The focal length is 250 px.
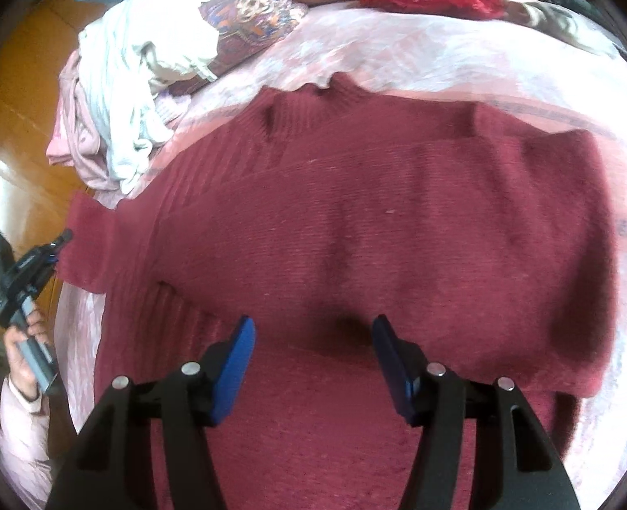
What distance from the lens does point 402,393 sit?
2.76 inches

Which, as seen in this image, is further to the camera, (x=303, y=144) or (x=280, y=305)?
(x=303, y=144)

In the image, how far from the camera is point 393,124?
0.17m

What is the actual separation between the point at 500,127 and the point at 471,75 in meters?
0.11

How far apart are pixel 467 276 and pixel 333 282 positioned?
0.08 metres

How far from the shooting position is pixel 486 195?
0.12 metres

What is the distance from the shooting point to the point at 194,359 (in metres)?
0.17

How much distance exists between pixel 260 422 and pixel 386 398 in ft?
0.27

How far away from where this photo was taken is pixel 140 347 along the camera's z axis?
0.668 ft

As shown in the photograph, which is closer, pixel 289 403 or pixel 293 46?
pixel 289 403

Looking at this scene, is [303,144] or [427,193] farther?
[303,144]

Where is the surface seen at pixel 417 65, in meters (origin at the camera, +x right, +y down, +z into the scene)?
(0.118, -0.216, 0.209)

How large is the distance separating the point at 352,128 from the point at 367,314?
0.14 metres

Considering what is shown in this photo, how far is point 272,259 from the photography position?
0.17 m

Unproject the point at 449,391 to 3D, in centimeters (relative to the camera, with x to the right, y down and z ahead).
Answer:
(4.2, 4.2, 6.1)

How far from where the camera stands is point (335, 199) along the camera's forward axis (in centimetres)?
16.7

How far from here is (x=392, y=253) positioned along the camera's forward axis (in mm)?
138

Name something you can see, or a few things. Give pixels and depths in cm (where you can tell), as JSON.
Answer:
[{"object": "dark red knitted sweater", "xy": [375, 244], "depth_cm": 14.4}, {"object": "pink patterned bedspread", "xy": [456, 54]}]
